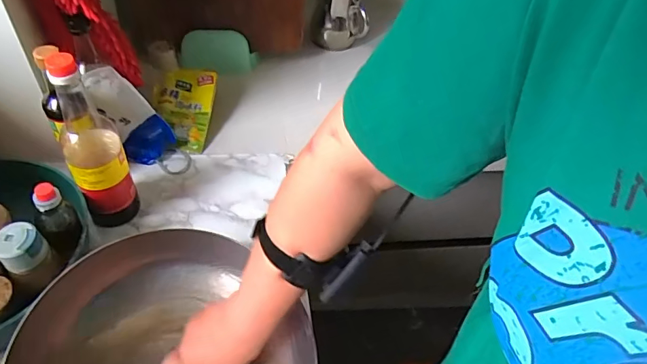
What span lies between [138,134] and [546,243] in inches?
27.01

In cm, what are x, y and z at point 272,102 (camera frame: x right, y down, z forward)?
(-11.9, -18.2, 100.4)

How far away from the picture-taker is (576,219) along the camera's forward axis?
0.204 meters

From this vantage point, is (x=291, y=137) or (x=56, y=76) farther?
(x=291, y=137)

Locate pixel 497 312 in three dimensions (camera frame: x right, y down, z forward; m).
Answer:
(0.094, 0.071, 0.254)

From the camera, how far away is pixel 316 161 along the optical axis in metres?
0.374

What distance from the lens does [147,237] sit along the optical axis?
1.809 feet

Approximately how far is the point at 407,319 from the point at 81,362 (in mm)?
1128

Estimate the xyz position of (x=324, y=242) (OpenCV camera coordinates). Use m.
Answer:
(0.000, 0.054, 0.407)

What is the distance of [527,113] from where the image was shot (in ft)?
0.737

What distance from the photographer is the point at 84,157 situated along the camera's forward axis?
25.13 inches

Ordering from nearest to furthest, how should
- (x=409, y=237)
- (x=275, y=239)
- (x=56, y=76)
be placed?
(x=275, y=239)
(x=56, y=76)
(x=409, y=237)

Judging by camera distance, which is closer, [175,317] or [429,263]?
[175,317]

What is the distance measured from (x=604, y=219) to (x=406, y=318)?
4.453ft

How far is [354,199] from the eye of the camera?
39.1 centimetres

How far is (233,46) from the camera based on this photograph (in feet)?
3.114

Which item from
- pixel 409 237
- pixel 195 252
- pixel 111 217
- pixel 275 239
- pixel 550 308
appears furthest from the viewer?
pixel 409 237

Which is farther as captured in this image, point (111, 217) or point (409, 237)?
point (409, 237)

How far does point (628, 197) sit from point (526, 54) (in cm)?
7.5

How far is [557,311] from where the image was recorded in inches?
8.53

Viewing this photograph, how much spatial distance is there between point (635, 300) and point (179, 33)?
111.0 cm

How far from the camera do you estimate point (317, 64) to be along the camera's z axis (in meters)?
1.060

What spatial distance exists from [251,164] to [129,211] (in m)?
0.225
